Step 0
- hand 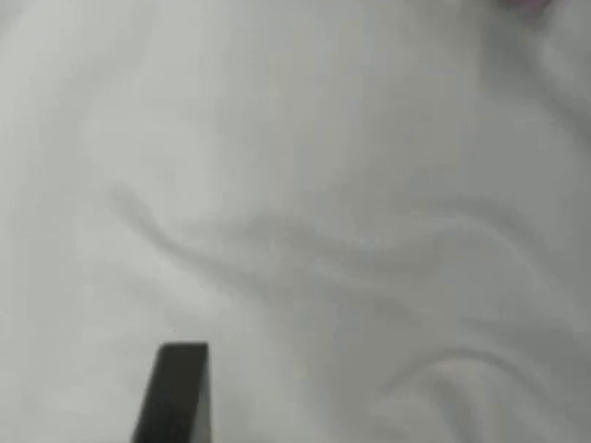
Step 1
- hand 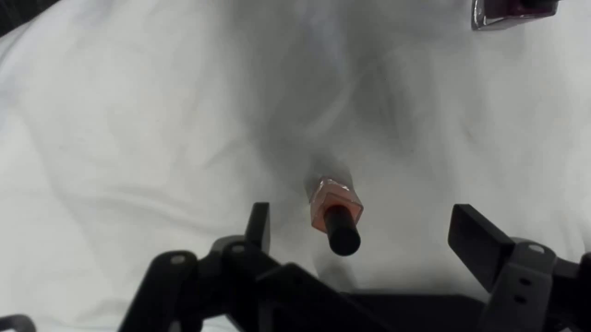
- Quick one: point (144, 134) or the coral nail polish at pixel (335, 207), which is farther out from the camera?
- Point (144, 134).
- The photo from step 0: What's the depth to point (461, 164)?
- 344 millimeters.
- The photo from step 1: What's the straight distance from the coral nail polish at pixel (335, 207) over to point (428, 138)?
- 94 millimeters.
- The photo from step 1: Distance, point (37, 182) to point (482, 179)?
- 338 millimeters.
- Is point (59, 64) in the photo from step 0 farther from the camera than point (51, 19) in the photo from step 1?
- Yes.
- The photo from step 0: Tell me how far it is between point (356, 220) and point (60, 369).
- 119 millimeters.
